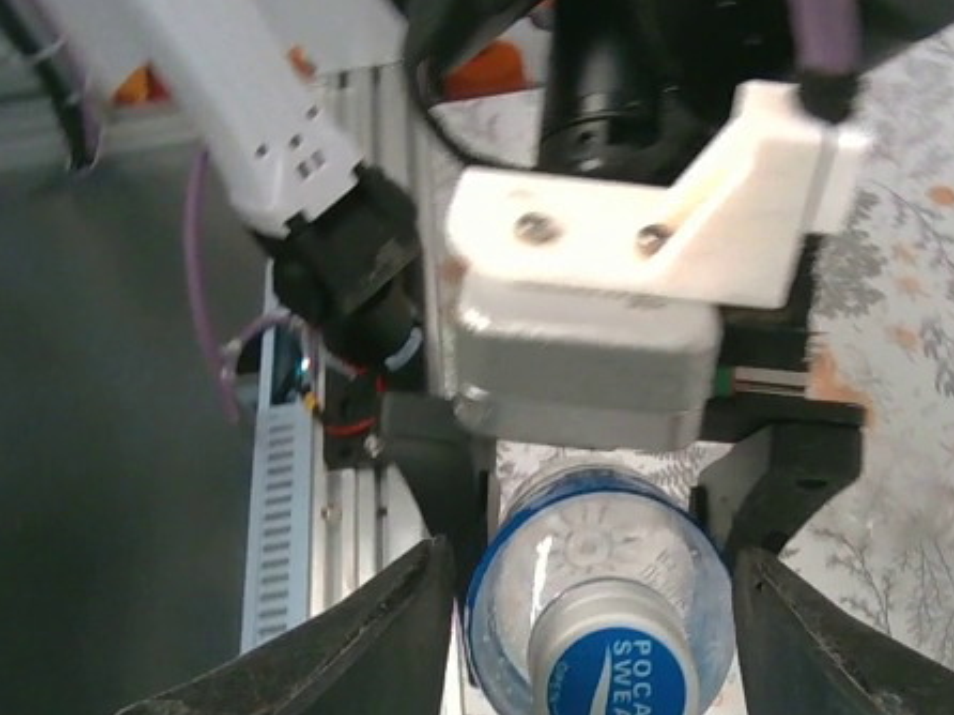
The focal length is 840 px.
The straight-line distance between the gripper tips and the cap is 17 millimeters.
